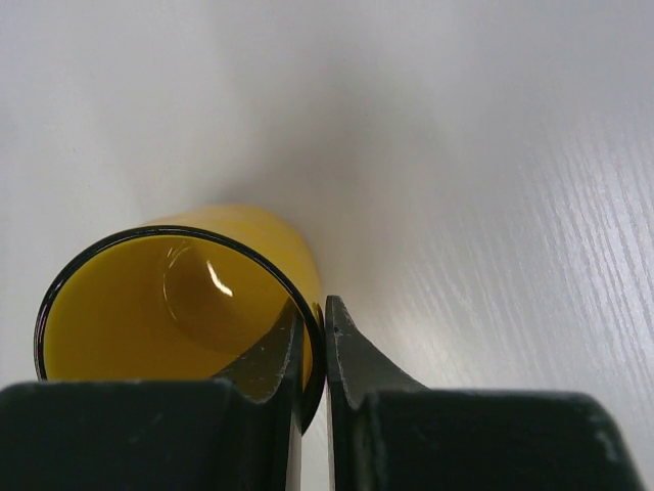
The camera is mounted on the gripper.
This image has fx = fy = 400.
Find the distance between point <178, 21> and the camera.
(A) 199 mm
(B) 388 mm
A
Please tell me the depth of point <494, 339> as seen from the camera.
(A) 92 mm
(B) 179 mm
B
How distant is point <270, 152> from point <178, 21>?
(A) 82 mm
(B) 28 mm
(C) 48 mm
A
